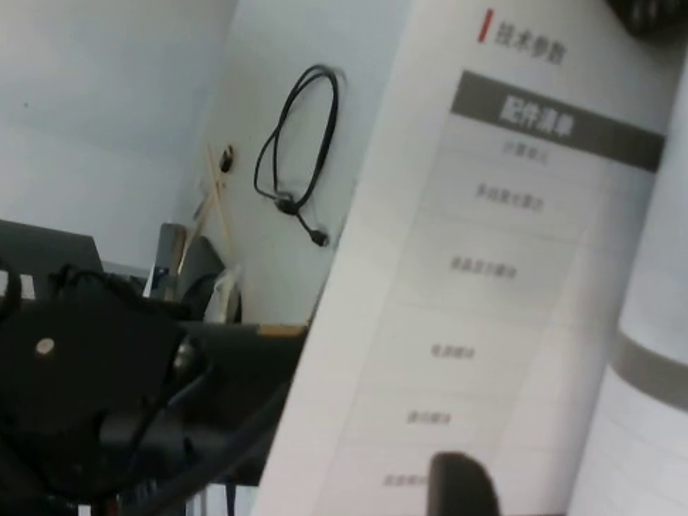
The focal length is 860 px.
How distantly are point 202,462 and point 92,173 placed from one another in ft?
4.39

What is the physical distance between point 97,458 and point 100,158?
4.220 feet

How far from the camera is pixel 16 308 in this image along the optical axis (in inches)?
12.36

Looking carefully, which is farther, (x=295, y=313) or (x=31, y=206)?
(x=31, y=206)

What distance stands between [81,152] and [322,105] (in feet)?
2.69

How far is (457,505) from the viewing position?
99 mm

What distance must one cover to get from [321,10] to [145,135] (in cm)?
73.0

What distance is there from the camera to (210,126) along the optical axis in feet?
3.86

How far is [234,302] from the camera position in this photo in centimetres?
93.3

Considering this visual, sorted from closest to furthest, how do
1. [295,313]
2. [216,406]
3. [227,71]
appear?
[216,406] → [295,313] → [227,71]

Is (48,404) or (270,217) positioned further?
(270,217)

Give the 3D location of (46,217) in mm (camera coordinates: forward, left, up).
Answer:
(1567, 547, 74)

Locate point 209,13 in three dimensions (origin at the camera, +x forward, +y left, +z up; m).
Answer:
(1.384, 0.215, 0.390)

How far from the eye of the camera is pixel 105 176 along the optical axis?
1540 mm

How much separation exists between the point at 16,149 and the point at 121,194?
20.0cm

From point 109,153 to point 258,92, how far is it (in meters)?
0.60

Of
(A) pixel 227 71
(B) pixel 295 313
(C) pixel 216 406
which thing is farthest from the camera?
(A) pixel 227 71

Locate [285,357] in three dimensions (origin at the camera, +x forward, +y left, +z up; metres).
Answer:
(0.278, 0.019, -0.033)

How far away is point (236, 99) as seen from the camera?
108.4cm

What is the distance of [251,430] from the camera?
26.6 cm

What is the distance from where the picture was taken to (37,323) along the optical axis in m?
0.30

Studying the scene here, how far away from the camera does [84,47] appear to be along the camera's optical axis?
4.499 feet
